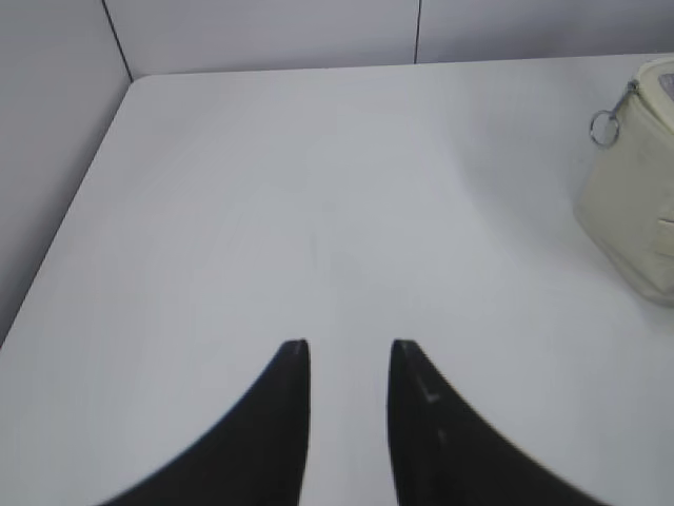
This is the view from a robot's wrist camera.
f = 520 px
Input: Along the optical axis, what's the offset from the spot at pixel <656, 166> to the spot at pixel <299, 265>, in inches? Leave out the unit.
Output: 3
Input: How far does the spot at pixel <515, 319> lie from the point of view of this shot, in inches? Leave out the unit.
Output: 16
Input: The spot at pixel <163, 472> — depth, in inches? Leave out the unit.
Output: 3
